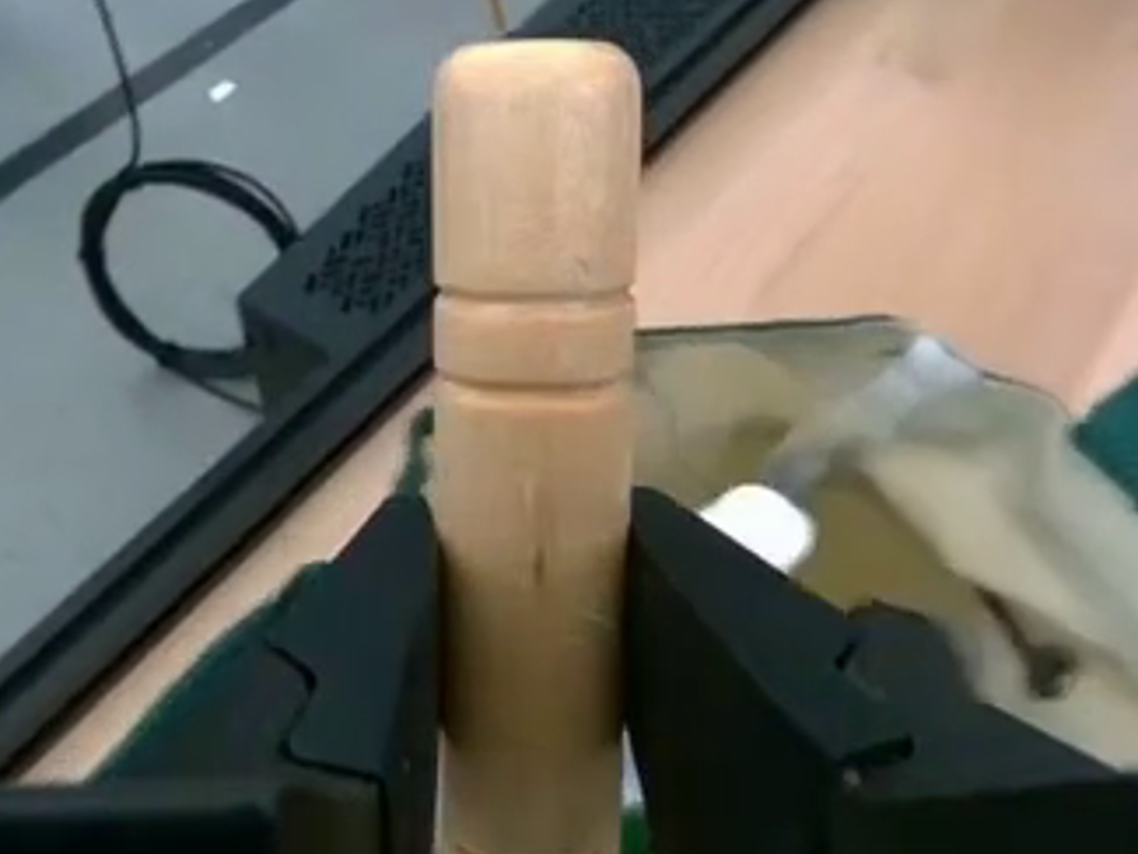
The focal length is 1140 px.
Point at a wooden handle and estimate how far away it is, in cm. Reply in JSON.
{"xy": [540, 99], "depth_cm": 9.0}
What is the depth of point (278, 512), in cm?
32.3
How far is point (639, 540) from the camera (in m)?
0.092
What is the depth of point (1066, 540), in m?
0.172
